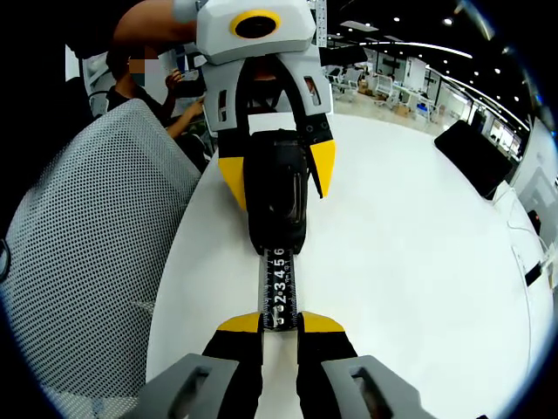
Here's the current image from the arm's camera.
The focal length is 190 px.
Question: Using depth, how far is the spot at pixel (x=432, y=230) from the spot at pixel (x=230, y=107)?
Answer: Around 25.3 centimeters.

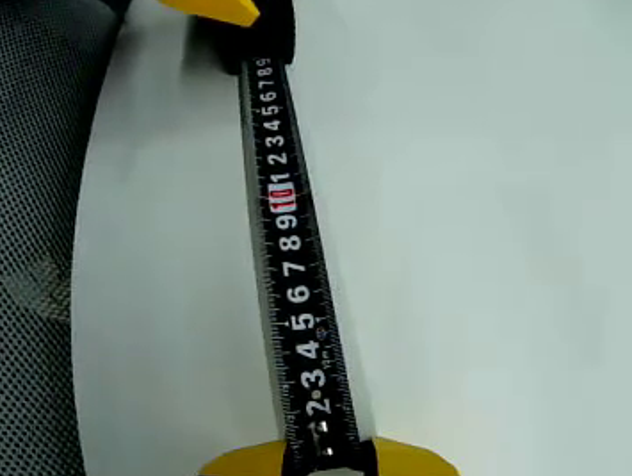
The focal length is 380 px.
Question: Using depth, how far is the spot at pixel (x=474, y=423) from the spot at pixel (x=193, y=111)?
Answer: Around 20.0 centimeters.

